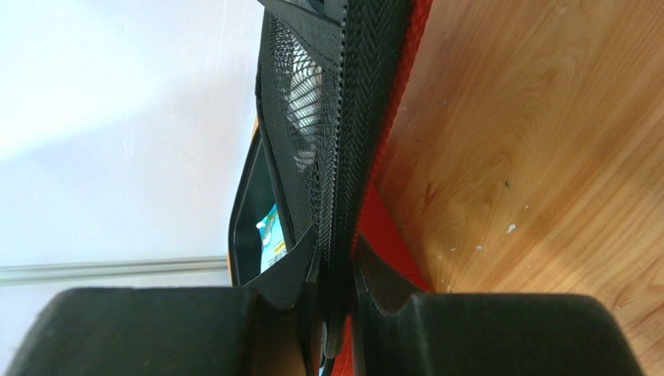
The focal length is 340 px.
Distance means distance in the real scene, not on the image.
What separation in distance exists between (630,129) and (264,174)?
1.070 feet

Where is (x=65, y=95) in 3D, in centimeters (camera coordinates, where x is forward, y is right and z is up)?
(58.7, -47.9, 16.8)

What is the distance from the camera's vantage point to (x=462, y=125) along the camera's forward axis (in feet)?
0.75

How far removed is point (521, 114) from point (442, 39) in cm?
9.3

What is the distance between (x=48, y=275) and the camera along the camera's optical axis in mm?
764

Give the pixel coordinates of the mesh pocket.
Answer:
(301,102)

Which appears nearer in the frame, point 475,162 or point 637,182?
point 637,182

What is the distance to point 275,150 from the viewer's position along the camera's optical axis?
252 mm

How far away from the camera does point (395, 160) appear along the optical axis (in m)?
0.29

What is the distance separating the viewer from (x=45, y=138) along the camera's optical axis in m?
0.61

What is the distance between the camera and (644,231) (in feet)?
0.47

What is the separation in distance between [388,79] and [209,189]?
0.79 m

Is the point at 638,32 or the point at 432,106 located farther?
the point at 432,106

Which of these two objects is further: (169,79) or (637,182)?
(169,79)

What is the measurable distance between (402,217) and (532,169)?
0.11m

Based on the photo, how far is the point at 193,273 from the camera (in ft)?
2.95

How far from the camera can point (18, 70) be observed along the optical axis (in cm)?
54.4

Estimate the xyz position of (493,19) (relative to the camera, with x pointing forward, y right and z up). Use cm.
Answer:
(21.1, 9.8, 10.8)
